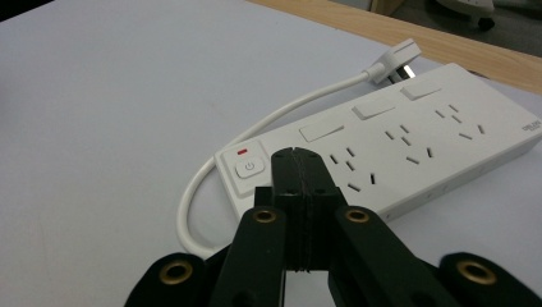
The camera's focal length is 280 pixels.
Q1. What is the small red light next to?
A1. The power button.

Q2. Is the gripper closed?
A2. Yes, it's closed.

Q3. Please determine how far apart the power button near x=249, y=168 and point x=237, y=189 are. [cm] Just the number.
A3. 1.7

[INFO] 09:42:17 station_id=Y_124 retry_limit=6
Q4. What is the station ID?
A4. Y_124

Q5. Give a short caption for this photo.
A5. A black gripper reaches over a white power strip on a pale tabletop.

